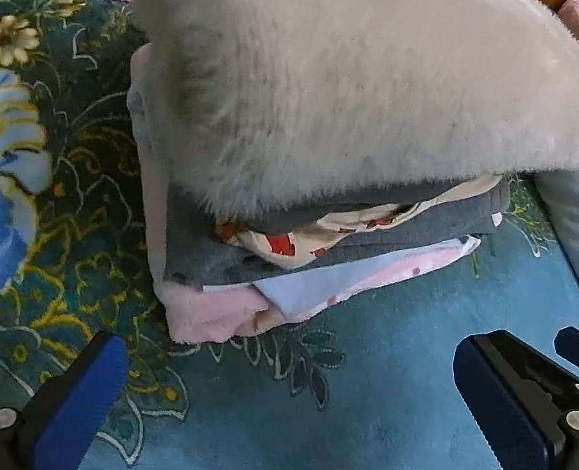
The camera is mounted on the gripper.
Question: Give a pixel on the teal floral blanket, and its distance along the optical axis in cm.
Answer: 281,441, 18.8 cm

